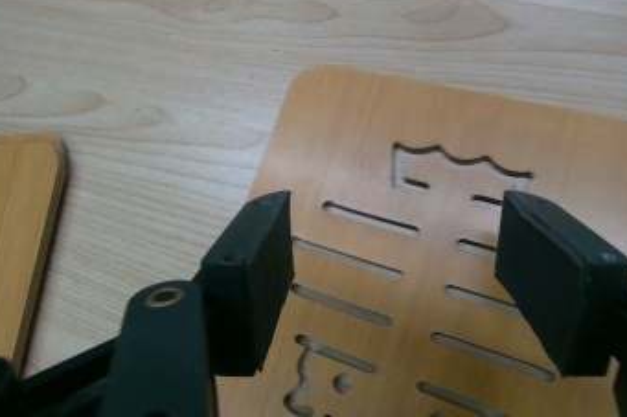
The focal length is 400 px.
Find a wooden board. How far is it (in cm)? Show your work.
Position in the image: (19, 162)
Endpoints: (20, 136), (20, 366)
Apparent span = 366 − 136 = 230 px
Actual span ≈ 9.8 cm
Distance = focal length × actual span / apparent span = 400 × 9.8 / 230 = 17.0 cm
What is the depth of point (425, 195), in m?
0.137
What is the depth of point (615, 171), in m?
0.125
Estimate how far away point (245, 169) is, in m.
0.155
